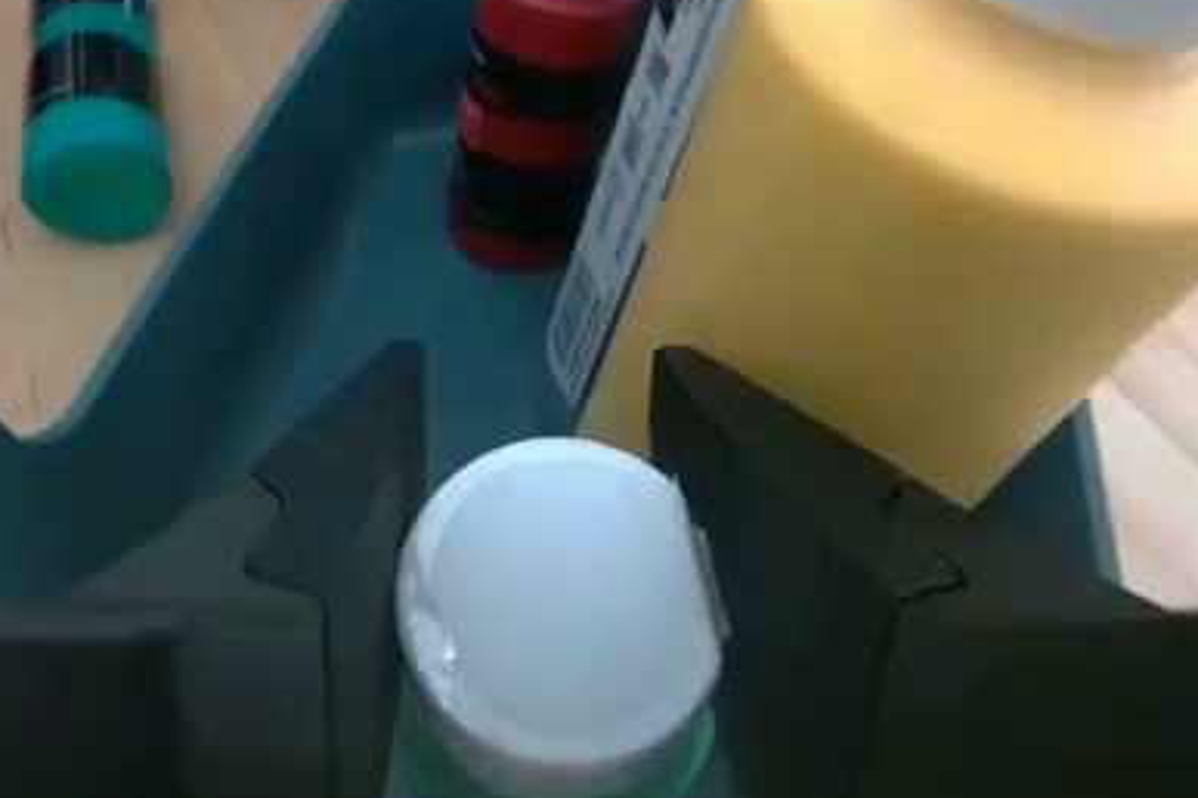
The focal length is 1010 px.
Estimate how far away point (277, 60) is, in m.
0.29
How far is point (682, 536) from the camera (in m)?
0.09
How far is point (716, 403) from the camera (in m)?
0.09
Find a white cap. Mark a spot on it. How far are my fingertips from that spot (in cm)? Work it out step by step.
Where the fingertips would meet: pixel (556, 439), depth ≈ 10.9 cm
White cap: pixel (543, 589), depth ≈ 8.2 cm
Ahead = object depth − fingertip depth = 8.2 − 10.9 = -2.7 cm
Right of the fingertips ≈ -0.4 cm
Down from the fingertips ≈ 0.8 cm
Distance = √(ahead² + right² + down²) = √((-2.7)² + (-0.4)² + 0.8²) = 2.8 cm
